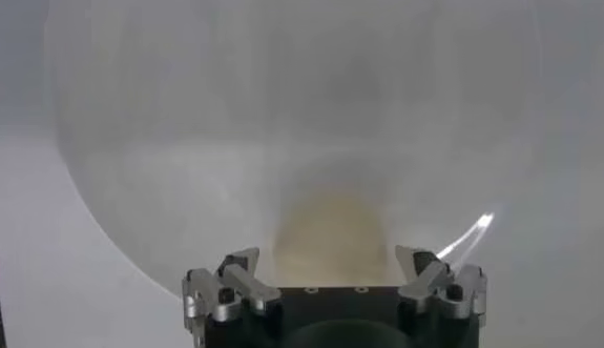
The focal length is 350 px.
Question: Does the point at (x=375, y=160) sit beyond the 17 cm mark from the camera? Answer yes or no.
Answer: Yes.

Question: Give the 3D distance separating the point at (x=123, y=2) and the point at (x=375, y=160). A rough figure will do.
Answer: That's roughly 19 cm.

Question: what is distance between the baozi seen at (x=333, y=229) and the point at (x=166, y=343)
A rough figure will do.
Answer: It comes to 15 cm.

